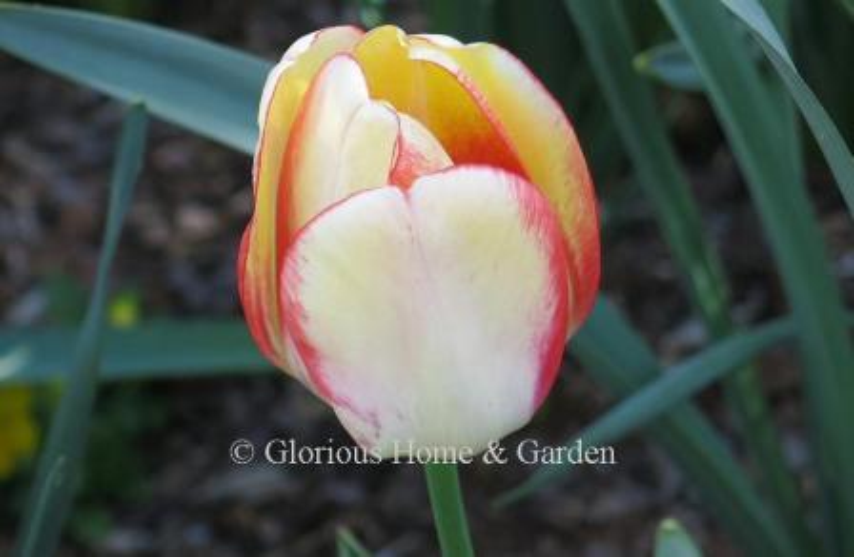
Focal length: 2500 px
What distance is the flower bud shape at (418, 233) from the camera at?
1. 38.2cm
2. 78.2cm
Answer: 1
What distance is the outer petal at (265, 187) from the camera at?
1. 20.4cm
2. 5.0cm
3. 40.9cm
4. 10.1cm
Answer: 3
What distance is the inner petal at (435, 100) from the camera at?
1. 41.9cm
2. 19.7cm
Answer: 1
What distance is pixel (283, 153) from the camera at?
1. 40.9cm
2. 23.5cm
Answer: 1
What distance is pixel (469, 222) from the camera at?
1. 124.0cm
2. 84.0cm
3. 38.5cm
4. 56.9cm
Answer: 3
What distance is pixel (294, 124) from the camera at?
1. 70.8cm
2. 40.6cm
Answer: 2
